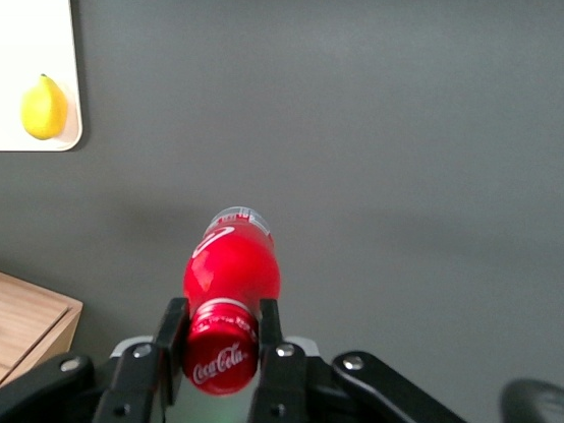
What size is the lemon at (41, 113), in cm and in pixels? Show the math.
Real size ≈ 7.1 cm
Edges: (27, 132), (61, 90)
Apparent size = √((61 − 27)² + (132 − 90)²) = 54 px
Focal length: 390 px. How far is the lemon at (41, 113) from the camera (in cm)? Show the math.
Depth = focal length × real size / apparent size = 390 × 7.1 / 54 = 51.3 cm
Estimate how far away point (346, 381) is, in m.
0.098
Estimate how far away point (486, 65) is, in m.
0.520
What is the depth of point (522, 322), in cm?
61.5
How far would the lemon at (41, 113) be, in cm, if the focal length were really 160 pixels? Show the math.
Depth = focal length × real size / apparent size = 160 × 7.1 / 54 = 21.0 cm
